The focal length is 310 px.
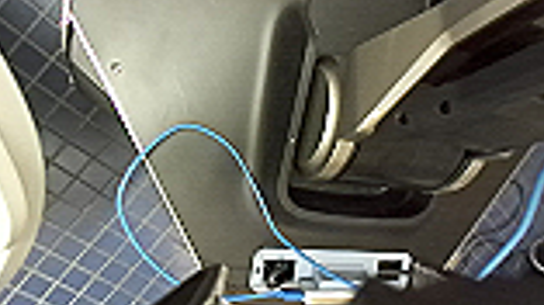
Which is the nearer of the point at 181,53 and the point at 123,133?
the point at 181,53

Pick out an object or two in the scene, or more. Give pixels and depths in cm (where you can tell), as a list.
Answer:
- looping blue cable (188, 126)
- small pale box (351, 261): 39.5 cm

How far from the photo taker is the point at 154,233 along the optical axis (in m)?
0.665

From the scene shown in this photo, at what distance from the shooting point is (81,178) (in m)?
0.601

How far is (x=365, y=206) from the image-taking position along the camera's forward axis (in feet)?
1.301

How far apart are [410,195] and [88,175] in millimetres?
581

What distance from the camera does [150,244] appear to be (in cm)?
66.7

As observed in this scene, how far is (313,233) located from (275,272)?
0.213 feet

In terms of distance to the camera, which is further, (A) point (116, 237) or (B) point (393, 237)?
(A) point (116, 237)

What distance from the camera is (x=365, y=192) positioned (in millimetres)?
435

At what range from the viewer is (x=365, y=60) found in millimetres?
252

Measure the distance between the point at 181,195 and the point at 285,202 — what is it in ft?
0.365

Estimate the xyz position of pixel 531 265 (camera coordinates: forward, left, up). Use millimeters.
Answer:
(1031, -864, -375)

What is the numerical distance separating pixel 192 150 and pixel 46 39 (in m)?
0.427

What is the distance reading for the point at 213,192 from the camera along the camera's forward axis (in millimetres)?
335

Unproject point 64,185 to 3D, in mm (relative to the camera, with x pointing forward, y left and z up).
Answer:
(596, 409, -65)

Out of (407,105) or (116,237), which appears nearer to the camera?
(407,105)

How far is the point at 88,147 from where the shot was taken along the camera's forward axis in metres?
0.594
